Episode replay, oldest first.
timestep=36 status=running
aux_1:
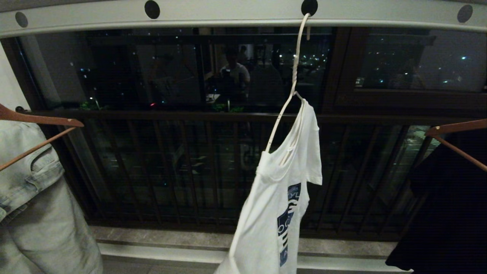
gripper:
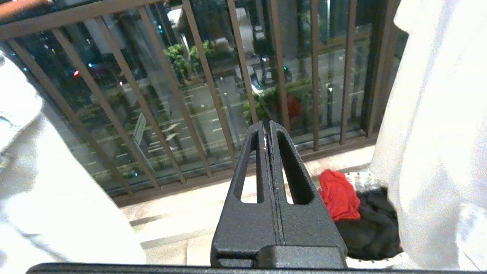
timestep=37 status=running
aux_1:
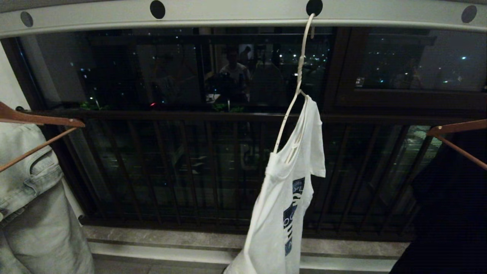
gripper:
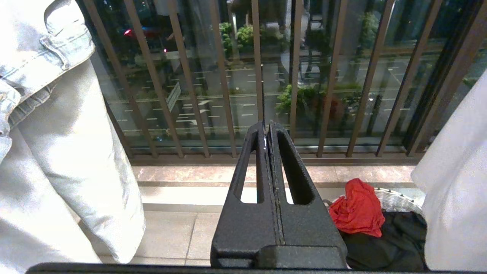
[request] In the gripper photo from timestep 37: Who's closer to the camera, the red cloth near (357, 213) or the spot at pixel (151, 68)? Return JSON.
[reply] {"estimate": "red cloth near (357, 213)"}
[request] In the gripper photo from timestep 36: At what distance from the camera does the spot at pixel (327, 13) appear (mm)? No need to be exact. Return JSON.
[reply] {"estimate_mm": 818}
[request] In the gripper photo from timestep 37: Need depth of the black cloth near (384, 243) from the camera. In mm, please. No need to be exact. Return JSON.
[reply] {"estimate_mm": 783}
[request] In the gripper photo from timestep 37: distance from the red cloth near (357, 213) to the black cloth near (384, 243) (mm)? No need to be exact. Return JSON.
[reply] {"estimate_mm": 128}
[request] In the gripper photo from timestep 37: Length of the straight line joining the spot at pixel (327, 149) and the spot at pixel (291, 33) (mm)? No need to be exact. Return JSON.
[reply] {"estimate_mm": 507}
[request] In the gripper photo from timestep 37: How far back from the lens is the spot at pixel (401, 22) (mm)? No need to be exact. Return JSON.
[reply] {"estimate_mm": 756}
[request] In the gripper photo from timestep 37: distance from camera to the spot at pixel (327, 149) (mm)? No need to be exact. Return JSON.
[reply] {"estimate_mm": 1055}
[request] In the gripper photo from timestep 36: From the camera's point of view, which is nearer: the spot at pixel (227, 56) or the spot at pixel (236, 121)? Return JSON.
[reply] {"estimate": "spot at pixel (227, 56)"}
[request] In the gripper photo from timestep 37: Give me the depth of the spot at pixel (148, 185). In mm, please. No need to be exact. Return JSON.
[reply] {"estimate_mm": 1122}
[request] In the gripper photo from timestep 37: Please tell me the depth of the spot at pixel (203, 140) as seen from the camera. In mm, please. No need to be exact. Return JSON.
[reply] {"estimate_mm": 1086}
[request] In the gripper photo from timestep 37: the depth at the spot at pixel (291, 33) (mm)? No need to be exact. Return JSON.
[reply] {"estimate_mm": 790}
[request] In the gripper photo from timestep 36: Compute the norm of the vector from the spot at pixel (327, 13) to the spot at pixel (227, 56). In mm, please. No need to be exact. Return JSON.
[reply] {"estimate_mm": 362}
